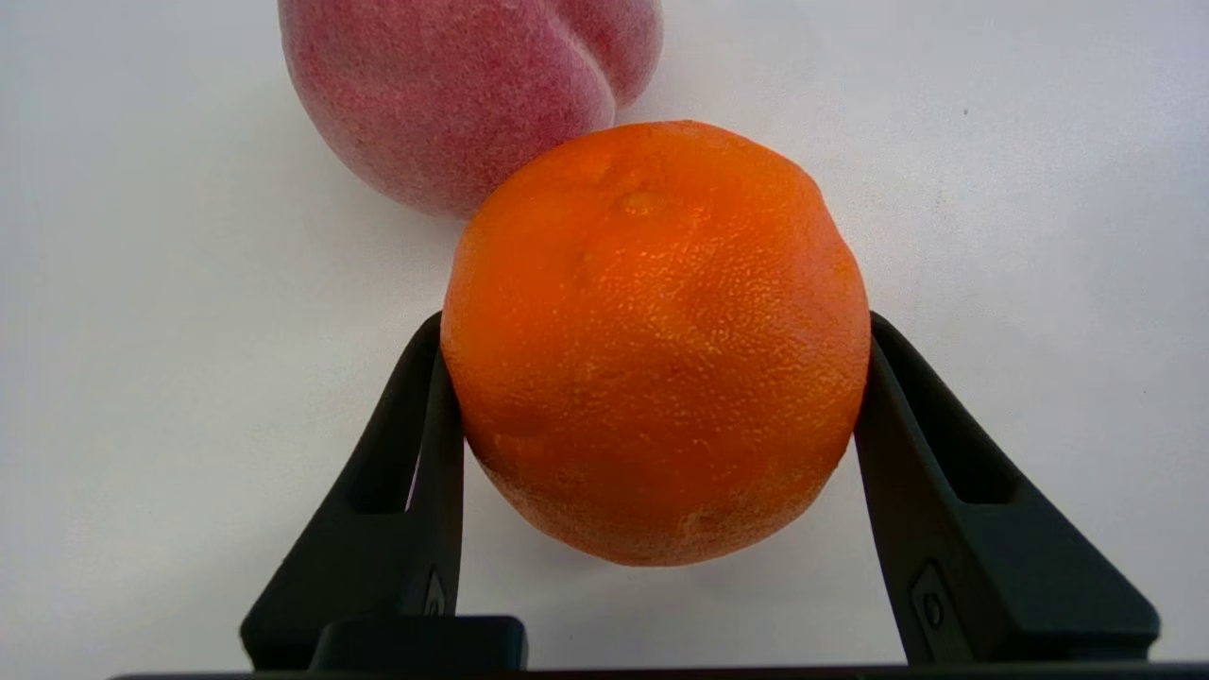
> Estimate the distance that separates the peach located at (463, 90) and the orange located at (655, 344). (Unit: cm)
5.3 centimetres
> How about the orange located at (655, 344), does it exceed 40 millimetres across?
yes
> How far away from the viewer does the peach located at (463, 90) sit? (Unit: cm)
9.6 centimetres
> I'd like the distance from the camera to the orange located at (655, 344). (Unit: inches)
3.1 inches
